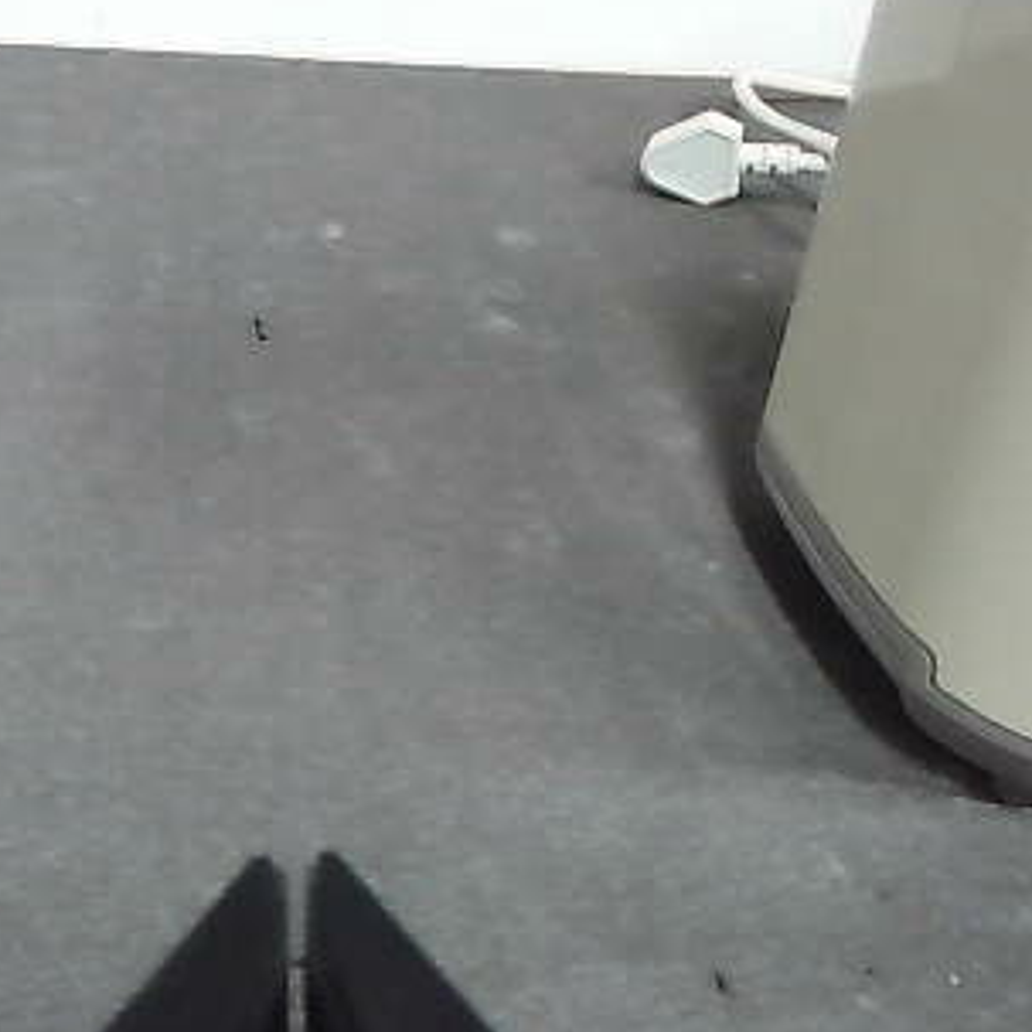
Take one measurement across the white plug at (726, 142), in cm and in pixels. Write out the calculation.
Actual span ≈ 3.1 cm
Edges: (719, 113), (740, 192)
Span in pixels = √((740 - 719)² + (192 - 113)²) = 82 px
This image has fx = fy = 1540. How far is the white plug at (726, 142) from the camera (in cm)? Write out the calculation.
Depth = focal length × actual span / span in pixels = 1540 × 3.1 / 82 = 58.2 cm
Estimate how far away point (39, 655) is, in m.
0.336
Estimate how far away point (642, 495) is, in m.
0.409
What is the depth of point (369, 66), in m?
0.720
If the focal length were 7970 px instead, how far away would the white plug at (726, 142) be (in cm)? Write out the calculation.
Depth = focal length × actual span / span in pixels = 7970 × 3.1 / 82 = 301.3 cm
